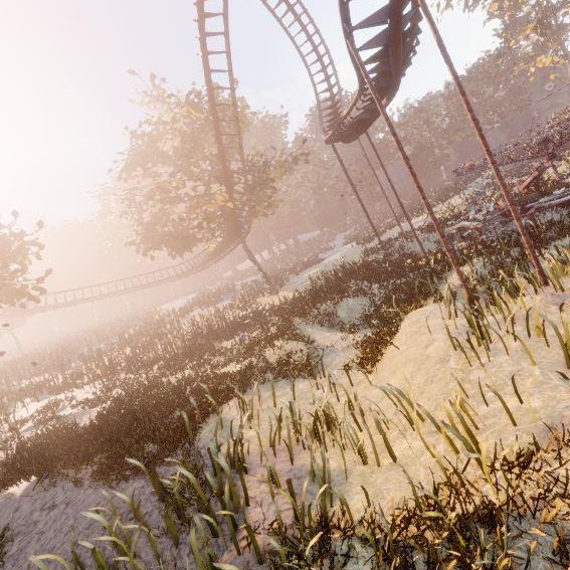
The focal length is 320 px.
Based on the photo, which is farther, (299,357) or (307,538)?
(299,357)

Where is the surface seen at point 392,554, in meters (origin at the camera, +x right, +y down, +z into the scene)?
(1.39, 3.46, 4.17)

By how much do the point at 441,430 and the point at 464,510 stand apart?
106 cm

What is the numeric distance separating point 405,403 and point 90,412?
1405 cm

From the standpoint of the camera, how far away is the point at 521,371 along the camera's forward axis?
6.54 meters

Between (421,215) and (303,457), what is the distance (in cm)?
3433

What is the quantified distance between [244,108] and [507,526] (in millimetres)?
28303

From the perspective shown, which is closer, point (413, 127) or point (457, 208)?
point (457, 208)

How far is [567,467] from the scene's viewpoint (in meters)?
4.31

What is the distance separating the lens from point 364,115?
15.7 metres

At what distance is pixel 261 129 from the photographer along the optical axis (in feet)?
249

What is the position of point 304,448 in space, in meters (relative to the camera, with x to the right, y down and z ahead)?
(0.47, 3.96, 7.87)

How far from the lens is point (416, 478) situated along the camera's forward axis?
18.5ft

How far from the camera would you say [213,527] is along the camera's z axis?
5.73 m

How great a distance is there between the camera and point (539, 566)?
366 centimetres

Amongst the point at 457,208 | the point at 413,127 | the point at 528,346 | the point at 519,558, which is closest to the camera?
the point at 519,558

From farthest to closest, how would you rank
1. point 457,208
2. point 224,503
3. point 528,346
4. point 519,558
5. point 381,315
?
point 457,208 > point 381,315 > point 528,346 > point 224,503 > point 519,558

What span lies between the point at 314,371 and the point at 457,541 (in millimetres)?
6998

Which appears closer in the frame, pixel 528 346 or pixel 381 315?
pixel 528 346

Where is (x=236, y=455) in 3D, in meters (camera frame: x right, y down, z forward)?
(-1.05, 3.76, 7.22)

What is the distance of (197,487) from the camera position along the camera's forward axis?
6119 mm

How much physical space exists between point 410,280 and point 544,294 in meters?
8.74

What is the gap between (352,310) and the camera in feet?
55.8
